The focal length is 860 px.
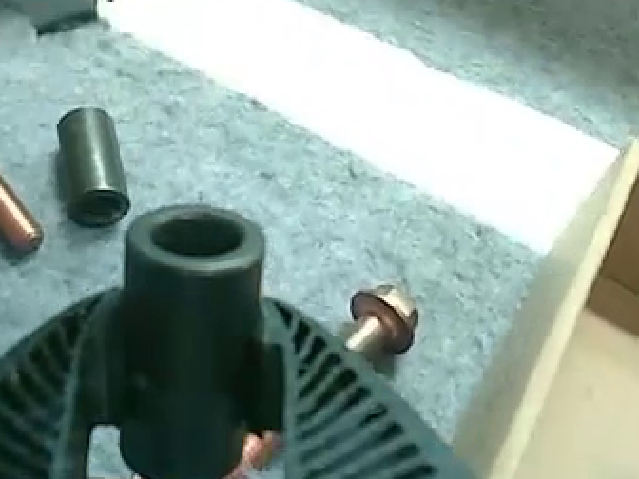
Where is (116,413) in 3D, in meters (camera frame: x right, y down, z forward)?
(-0.027, 0.023, 0.116)

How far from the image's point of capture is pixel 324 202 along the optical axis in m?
0.28

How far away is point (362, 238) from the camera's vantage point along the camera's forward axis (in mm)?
274

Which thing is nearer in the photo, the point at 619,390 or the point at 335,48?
the point at 619,390

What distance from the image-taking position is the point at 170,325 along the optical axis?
108 millimetres

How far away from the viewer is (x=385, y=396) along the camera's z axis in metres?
0.10

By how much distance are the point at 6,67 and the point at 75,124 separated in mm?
49

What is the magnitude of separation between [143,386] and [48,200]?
14.9 cm

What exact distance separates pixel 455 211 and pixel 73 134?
129 mm

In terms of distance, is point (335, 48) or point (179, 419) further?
point (335, 48)

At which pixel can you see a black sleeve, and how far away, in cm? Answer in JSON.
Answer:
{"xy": [194, 327], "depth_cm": 10.8}

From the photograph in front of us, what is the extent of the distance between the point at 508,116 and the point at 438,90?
28 millimetres

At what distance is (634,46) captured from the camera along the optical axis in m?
0.39

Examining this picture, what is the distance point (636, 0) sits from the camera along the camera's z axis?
420 mm

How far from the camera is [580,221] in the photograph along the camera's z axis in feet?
0.84

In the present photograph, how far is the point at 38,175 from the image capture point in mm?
253

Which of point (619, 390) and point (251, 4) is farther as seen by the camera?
point (251, 4)

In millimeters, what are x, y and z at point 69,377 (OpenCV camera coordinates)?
(-30, 17, 103)
